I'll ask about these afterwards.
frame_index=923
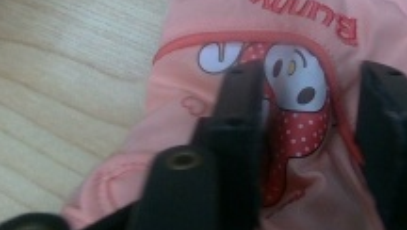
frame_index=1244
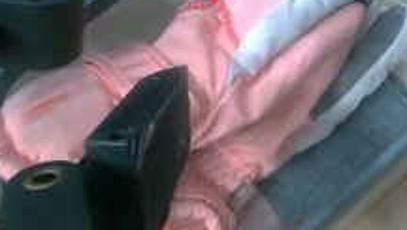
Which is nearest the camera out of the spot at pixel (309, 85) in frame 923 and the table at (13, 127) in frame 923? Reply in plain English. The spot at pixel (309, 85) in frame 923, it seems.
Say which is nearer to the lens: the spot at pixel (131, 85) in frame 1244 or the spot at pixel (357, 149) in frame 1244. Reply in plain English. the spot at pixel (131, 85) in frame 1244
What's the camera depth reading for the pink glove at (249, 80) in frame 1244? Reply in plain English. It's 6.5 inches away.
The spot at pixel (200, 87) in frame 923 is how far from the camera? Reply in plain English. Depth: 4.4 inches.
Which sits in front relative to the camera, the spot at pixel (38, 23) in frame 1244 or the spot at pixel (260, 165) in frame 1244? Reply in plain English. The spot at pixel (38, 23) in frame 1244 is in front.
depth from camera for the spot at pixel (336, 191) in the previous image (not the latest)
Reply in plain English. That's 3.6 inches.
